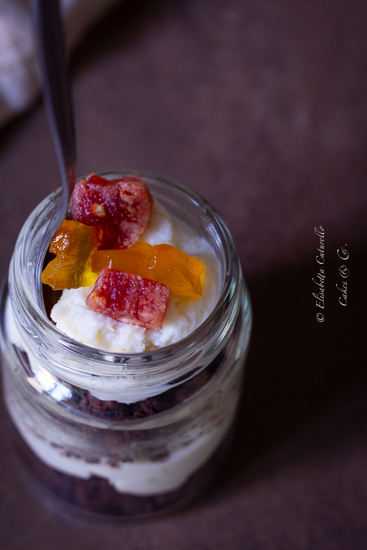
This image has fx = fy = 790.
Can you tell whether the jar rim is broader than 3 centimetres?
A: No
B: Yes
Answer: B
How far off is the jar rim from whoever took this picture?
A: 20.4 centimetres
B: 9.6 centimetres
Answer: A
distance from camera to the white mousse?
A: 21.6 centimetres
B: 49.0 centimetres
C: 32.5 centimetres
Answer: A
